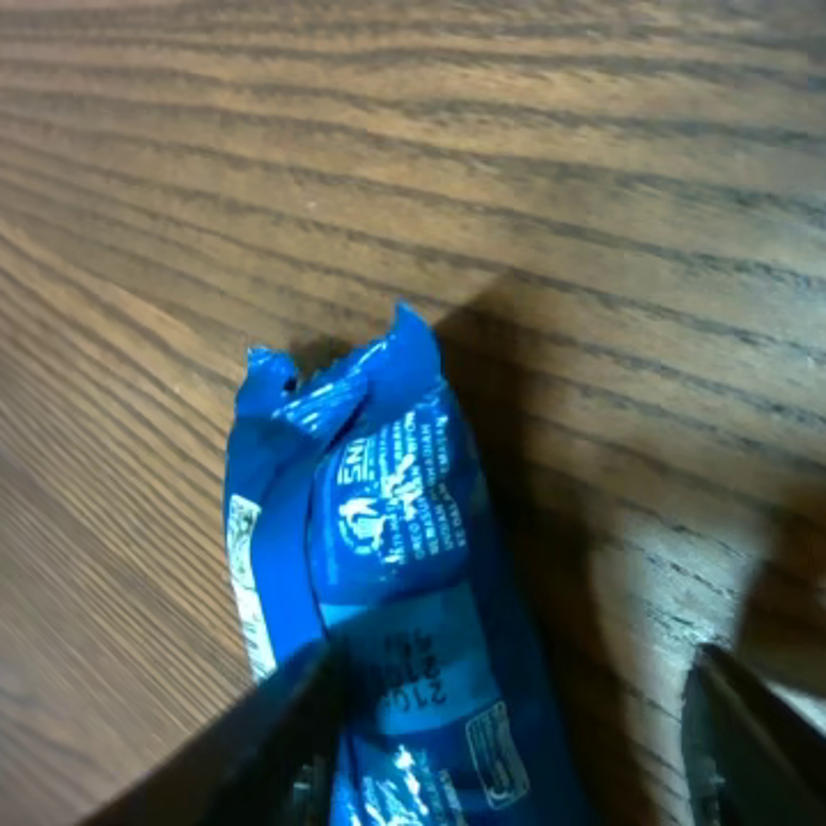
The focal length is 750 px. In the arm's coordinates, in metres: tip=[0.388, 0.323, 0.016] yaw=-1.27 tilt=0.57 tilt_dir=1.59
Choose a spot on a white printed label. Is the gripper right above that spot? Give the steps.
White printed label: at (242, 508)
Going straight down, the gripper lands at: (505, 682)
Gap right in the picture ≈ -0.039 m
Gap up in the picture ≈ 0.017 m
Picture right, in the arm's axes = (cos(yaw), sin(yaw)) = (cos(-1.27), sin(-1.27)) = (0.296, -0.955)
Picture up, in the arm's axes = (-sin(yaw), cos(yaw)) = (0.955, 0.296)
Move = gap right × picture right + gap up × picture up = -0.039 × (0.296, -0.955) + 0.017 × (0.955, 0.296) = (0.005, 0.042) m
Target = tip + move = (0.388, 0.323) + (0.005, 0.042) = (0.393, 0.365) m
Length of the move = √(0.005² + 0.042²) = 0.042 m
Lined up (within 0.02 m)? 0.042 ≥ 0.02, so no
